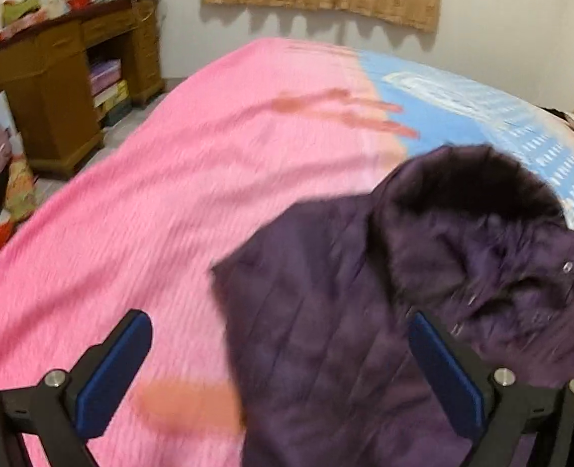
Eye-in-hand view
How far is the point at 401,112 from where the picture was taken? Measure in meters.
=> The estimated depth of the point at 401,112 from the camera is 0.533 m.
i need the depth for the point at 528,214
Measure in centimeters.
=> Measured from the camera, the point at 528,214 is 28.0 cm away.
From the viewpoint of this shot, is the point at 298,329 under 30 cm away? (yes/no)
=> yes
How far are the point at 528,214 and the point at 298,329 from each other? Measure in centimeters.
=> The distance of the point at 528,214 from the point at 298,329 is about 30.7 cm.
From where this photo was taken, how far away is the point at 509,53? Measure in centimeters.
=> Looking through the camera, the point at 509,53 is about 136.5 cm away.
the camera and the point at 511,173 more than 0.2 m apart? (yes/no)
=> yes
